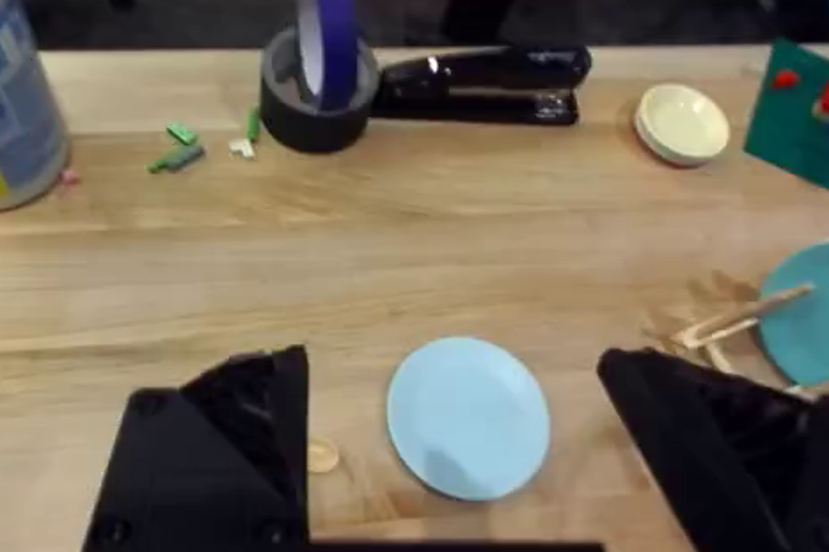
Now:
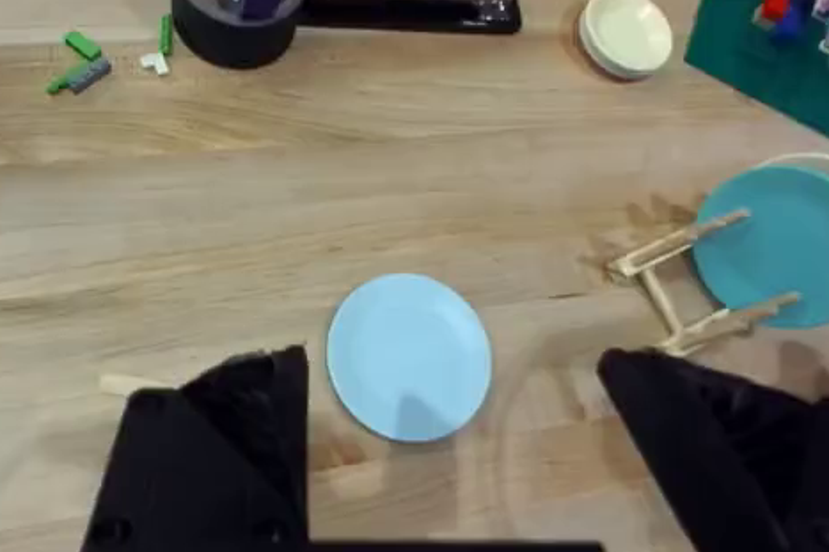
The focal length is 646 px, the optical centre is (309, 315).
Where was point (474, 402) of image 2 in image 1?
[533, 464]
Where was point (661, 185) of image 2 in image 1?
[723, 264]
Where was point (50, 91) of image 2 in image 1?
[151, 170]
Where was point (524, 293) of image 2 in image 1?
[584, 362]
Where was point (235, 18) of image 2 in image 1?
[312, 109]
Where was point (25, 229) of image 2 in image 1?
[120, 285]
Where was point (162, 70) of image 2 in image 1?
[248, 153]
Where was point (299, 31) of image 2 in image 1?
[371, 121]
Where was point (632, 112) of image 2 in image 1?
[691, 196]
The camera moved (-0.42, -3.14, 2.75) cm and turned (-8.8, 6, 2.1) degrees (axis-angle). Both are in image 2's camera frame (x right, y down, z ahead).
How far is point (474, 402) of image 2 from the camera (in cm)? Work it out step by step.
In image 1: (533, 464)
Lens distortion: small
Corrected for the turn = (533, 464) rotated by (8.8, -6, -2.1) degrees = (459, 353)
Disparity in y = 353 - 402 = -49 px
Pixels from centre = 353 - 315 = 38 px
Depth = (focal length * move down - pixels from centre * move ahead) / disparity = (646 * (-3.14) - 38 * 2.75) / (-49) = (-2028.44 - 104.5) / (-49) = -2132.94 / (-49) = 43.5 cm
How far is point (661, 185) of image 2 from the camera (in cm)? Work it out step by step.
In image 1: (723, 264)
Lens distortion: small
Corrected for the turn = (723, 264) rotated by (8.8, -6, -2.1) degrees = (638, 155)
Disparity in y = 155 - 185 = -30 px
Pixels from centre = 155 - 315 = -160 px
Depth = (focal length * move down - pixels from centre * move ahead) / disparity = (646 * (-3.14) - (-160) * 2.75) / (-30) = (-2028.44 - (-440)) / (-30) = -1588.44 / (-30) = 52.9 cm
